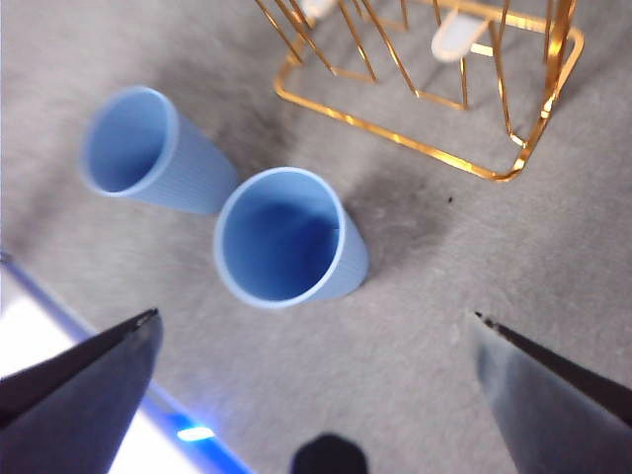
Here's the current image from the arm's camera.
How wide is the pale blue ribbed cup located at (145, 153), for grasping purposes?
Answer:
2.9in
